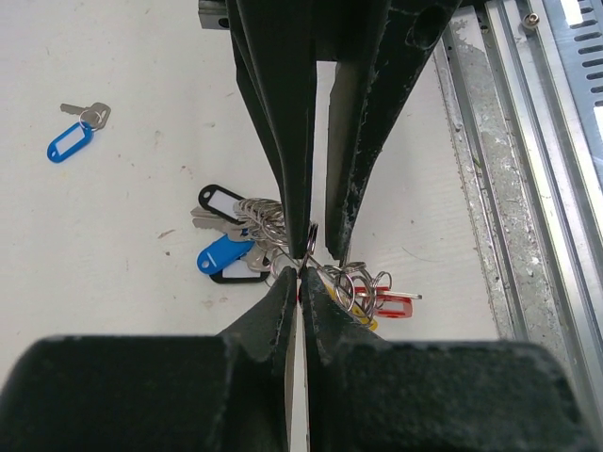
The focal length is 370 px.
Prompt: How far from the camera would you say the point at (172,181) is? (Unit: millimetres)
Response: 306 millimetres

Prompt: what is distance of the point at (482,335) to the camera
(Unit: millimetres)
Response: 246 millimetres

Prompt: Which would the camera see as farther away: the point at (258,261) or the point at (179,92)?
Response: the point at (179,92)

Prompt: What's the spatial distance between the point at (258,261) and the point at (303,50)? (Unit: millimetres)
Response: 204 millimetres

Prompt: Depth estimate for the point at (303,50), please. (Unit: millimetres)
Response: 89 millimetres

Prompt: Please tell me the depth of the point at (208,206) as seen from the camera. (Unit: millimetres)
Response: 296 millimetres

Prompt: distance from camera to the point at (58,322)? (Unit: millimetres)
Response: 301 millimetres

Prompt: Compute the norm of the vector from the point at (208,206) to the point at (58,322). (Unit: millimetres)
Response: 157 millimetres

